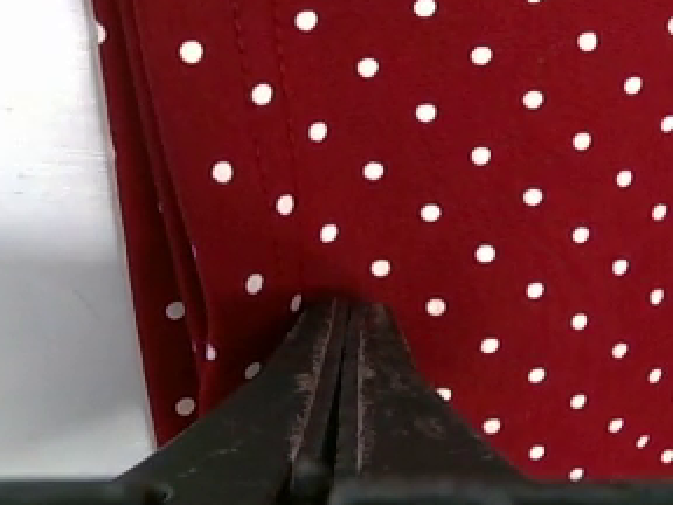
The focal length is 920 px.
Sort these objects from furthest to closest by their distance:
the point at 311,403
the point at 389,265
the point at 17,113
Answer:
the point at 389,265
the point at 17,113
the point at 311,403

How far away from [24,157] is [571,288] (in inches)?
3.68

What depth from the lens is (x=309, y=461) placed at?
8.3 cm

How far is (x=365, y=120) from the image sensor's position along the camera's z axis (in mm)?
141

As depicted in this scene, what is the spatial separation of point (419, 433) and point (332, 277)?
6.1 cm

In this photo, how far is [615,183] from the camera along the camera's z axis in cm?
15.7

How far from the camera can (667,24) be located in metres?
0.150

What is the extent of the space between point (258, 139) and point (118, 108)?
0.068 ft

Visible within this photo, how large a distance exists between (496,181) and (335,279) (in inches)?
1.23

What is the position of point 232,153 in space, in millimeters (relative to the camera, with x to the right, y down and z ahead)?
(-15, -15, 134)

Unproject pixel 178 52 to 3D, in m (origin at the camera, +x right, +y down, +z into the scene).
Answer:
(-0.022, -0.028, 0.127)

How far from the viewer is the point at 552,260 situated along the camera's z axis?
0.158 meters

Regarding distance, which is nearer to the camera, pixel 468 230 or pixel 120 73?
pixel 120 73

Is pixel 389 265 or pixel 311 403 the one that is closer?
pixel 311 403

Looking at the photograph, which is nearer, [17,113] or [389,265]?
[17,113]

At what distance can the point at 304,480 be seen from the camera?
7.8cm

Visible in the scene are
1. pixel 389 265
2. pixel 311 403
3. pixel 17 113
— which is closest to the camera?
pixel 311 403

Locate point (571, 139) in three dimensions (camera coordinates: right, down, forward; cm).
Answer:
(4.0, -1.9, 15.1)

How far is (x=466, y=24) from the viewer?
0.140 meters

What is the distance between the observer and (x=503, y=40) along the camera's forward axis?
143 mm

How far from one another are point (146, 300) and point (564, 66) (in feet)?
0.249

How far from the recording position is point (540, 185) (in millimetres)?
152

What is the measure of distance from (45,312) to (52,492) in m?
0.103
